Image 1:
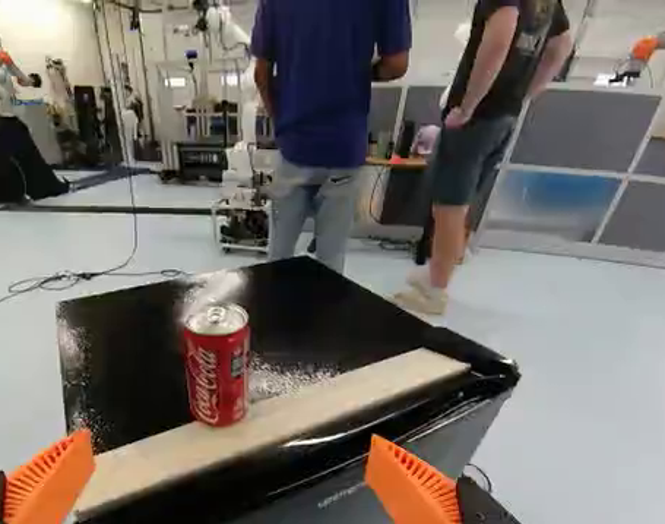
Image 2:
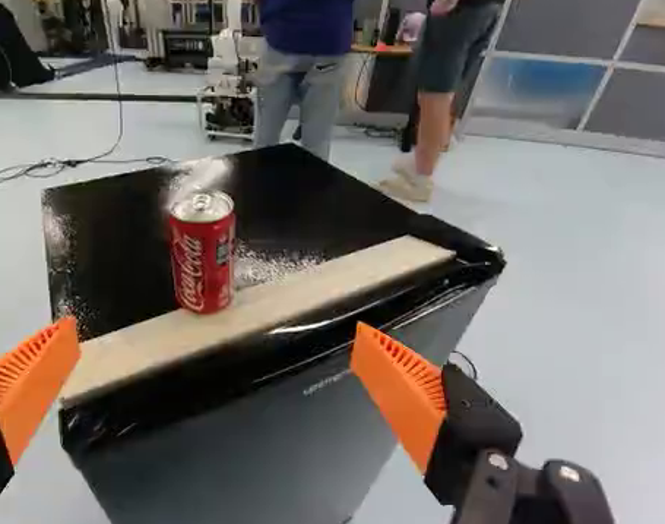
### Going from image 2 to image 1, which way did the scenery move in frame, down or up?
down

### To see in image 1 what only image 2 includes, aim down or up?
down

